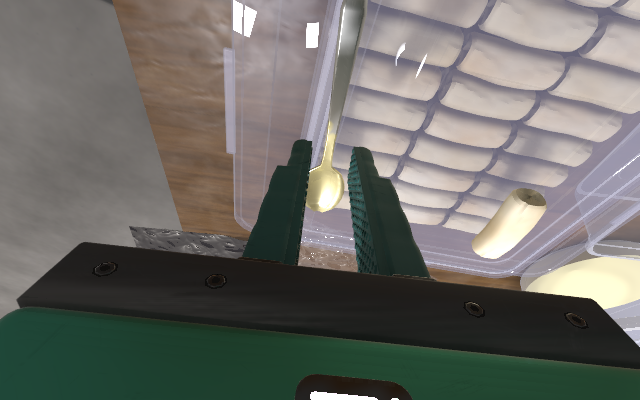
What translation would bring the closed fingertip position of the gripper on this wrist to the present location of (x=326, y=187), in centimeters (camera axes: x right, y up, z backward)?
(-0.1, -1.4, -6.2)

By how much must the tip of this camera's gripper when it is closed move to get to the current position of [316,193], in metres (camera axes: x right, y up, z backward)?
(-0.010, -0.019, -0.067)

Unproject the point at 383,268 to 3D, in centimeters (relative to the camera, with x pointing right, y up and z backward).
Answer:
(2.0, -2.1, -10.1)

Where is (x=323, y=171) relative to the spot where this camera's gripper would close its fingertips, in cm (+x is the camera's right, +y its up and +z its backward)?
(-0.4, -0.2, -4.8)

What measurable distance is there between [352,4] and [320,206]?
157mm

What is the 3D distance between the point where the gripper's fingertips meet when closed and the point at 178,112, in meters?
0.21

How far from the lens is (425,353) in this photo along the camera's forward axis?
6.1 centimetres

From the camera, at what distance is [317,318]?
0.218 ft

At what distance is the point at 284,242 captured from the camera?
0.10m

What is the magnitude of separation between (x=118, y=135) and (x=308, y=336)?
1.276 ft

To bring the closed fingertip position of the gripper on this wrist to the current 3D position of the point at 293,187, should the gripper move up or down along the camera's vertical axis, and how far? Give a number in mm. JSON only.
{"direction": "down", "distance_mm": 19}

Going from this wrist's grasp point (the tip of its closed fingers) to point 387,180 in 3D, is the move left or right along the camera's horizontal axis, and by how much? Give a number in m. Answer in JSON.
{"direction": "right", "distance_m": 0.027}

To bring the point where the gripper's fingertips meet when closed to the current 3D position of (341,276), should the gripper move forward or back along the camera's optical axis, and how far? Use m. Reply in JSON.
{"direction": "back", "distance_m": 0.128}

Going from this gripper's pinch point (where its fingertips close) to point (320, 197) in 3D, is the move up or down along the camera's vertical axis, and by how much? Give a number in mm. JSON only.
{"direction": "down", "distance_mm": 23}

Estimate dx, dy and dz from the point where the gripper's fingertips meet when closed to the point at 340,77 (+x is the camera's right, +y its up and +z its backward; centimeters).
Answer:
(0.6, 4.8, 1.3)

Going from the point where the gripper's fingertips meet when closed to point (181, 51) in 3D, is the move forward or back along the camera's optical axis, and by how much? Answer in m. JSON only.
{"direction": "forward", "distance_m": 0.081}

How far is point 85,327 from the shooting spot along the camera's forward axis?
57 millimetres

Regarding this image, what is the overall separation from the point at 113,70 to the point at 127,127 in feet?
0.22

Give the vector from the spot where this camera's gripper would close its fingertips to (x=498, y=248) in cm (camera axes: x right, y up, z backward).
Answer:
(14.7, -6.6, -7.3)

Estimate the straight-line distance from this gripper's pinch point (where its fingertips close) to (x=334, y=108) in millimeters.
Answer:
34
